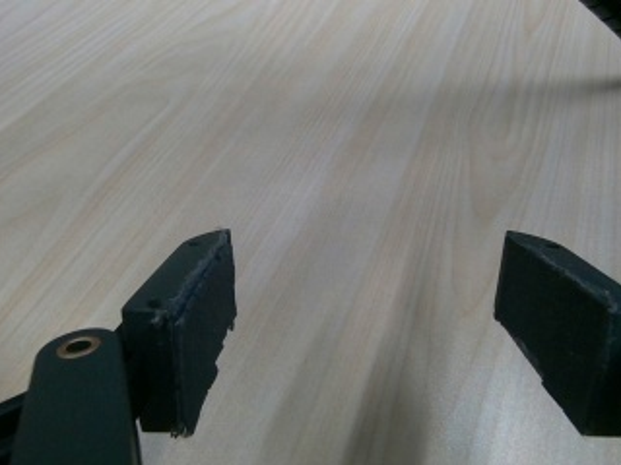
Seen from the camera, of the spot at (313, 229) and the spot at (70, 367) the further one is the spot at (313, 229).
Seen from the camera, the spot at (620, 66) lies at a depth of 230 mm.
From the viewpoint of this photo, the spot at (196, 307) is 77 mm away.
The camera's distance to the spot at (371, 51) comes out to 241 mm.
